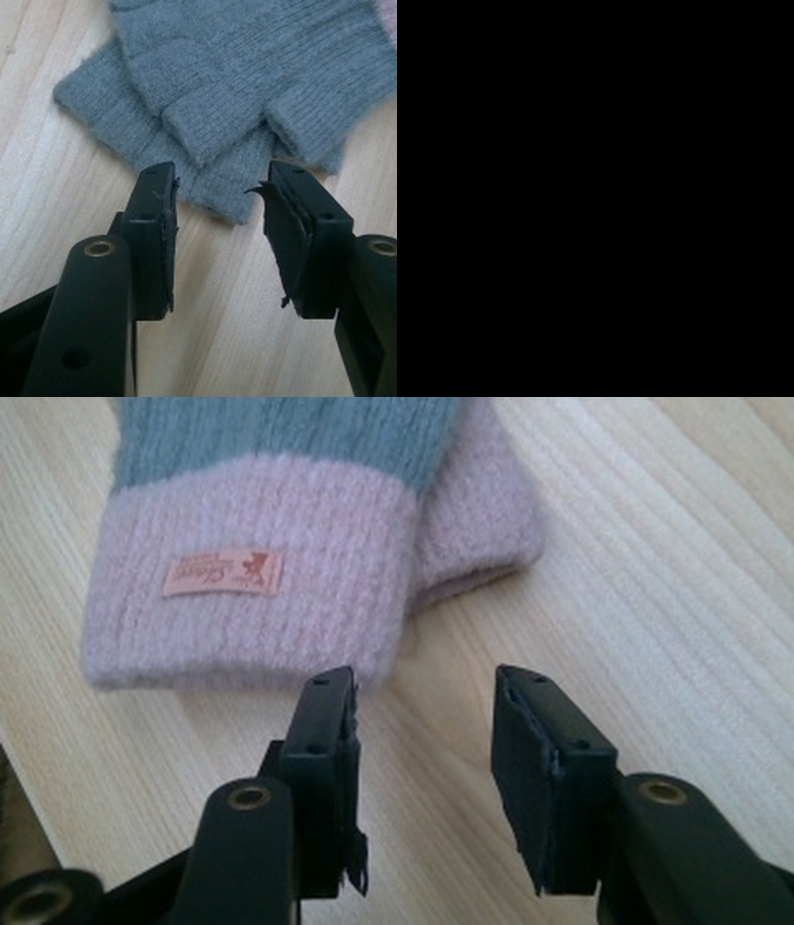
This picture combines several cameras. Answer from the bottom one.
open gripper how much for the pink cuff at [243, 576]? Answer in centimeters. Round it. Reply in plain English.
I'd estimate 8 cm.

